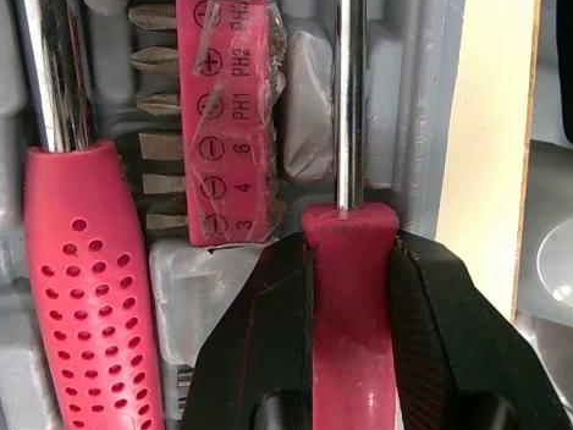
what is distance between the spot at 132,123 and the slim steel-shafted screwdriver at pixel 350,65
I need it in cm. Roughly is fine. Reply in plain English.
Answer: It comes to 4 centimeters.
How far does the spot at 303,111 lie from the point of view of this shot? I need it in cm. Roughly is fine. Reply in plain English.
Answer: I'd say 9 centimeters.
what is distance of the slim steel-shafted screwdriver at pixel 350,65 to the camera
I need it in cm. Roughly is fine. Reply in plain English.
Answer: About 9 centimeters from the camera.
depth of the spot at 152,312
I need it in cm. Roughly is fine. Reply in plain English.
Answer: 11 centimeters or so.
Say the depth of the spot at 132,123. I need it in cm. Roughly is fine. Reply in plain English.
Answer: It's 9 centimeters away.
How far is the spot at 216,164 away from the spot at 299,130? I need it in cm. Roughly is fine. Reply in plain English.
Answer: Straight line: 2 centimeters.
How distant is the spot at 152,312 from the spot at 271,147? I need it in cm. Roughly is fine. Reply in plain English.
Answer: It's about 4 centimeters.
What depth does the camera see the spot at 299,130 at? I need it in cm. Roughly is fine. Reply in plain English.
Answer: Approximately 10 centimeters.
